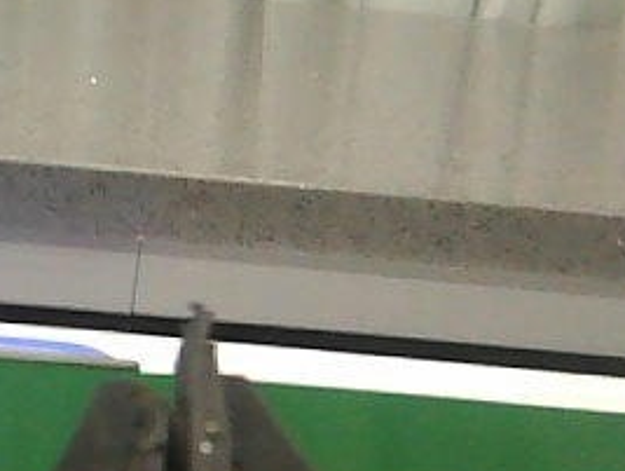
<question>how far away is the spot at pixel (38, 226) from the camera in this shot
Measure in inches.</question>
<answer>23.6 inches</answer>
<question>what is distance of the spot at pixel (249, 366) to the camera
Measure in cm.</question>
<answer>61.5 centimeters</answer>
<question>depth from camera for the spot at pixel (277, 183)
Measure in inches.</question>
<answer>23.9 inches</answer>
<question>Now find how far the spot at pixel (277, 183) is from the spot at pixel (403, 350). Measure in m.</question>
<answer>0.127 meters</answer>
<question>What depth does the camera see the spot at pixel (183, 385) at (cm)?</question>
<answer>11.0 centimeters</answer>
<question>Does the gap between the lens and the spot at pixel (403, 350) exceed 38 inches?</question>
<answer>no</answer>
